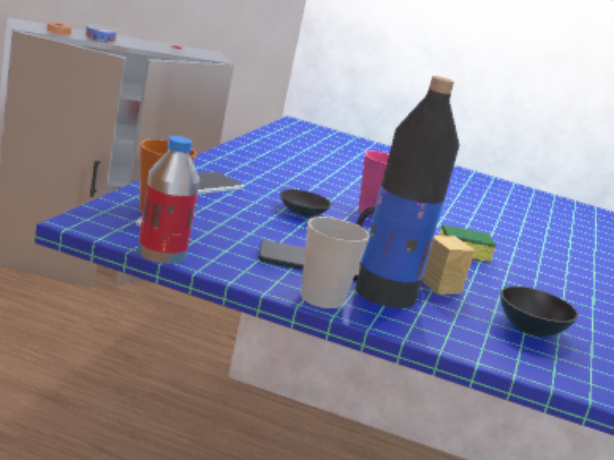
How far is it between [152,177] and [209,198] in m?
0.321

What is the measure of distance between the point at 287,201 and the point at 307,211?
3.8cm

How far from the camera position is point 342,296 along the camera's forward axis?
1.190 metres

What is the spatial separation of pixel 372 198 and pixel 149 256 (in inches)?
19.88

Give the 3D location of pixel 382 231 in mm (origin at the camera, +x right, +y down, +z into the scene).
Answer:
(101, 2, 1212)

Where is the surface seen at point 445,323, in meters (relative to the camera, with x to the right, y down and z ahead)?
(0.189, 0.127, 1.223)

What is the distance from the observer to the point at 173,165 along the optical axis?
1180 mm

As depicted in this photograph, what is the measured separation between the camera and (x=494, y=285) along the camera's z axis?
4.611ft

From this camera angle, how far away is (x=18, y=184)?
2.708 m

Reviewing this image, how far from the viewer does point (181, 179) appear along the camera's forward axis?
1.180m

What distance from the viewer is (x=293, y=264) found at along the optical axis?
1291 millimetres

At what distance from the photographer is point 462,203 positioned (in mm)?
1816

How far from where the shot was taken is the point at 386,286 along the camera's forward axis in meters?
1.225

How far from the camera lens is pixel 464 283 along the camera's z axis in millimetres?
1335

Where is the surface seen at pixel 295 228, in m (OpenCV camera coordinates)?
(-0.018, -0.002, 1.455)

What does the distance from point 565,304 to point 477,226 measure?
417mm
